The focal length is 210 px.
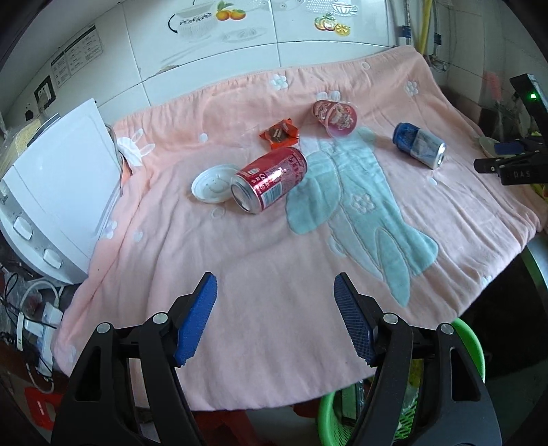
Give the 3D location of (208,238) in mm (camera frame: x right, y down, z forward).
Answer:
(-94, 23, 285)

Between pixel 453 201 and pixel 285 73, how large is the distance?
1.461 ft

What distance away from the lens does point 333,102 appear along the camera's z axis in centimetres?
40.3

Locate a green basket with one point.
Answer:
(404, 408)

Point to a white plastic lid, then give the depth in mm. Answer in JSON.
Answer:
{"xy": [211, 184], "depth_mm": 365}

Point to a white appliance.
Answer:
(55, 192)

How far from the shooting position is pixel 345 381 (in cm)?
14.7

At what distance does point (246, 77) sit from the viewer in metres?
0.393

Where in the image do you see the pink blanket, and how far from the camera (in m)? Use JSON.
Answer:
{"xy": [260, 274], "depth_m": 0.239}

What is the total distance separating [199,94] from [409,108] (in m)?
0.533

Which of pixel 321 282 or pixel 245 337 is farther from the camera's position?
pixel 321 282

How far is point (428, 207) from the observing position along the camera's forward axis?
27.3 centimetres

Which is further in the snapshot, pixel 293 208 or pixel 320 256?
pixel 293 208

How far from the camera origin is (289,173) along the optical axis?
0.951ft

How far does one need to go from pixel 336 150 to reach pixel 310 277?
0.278 m

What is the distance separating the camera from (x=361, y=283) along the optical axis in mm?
216

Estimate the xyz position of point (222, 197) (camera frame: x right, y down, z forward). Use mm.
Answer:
(-88, -40, 337)

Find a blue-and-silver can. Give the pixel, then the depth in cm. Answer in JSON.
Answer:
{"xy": [420, 144], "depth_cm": 32.0}

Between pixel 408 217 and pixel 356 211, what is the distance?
0.270 ft

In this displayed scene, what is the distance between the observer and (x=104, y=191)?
311 mm

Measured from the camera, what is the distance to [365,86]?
41.7cm

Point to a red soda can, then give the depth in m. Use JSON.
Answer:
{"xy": [269, 180], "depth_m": 0.273}

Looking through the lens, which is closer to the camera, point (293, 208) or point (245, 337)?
point (245, 337)
